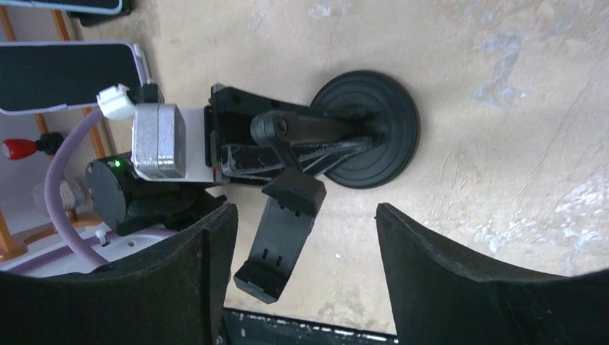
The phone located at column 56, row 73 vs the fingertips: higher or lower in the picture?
higher
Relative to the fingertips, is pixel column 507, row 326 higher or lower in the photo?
lower
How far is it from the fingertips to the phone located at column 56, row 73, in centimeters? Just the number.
38.5
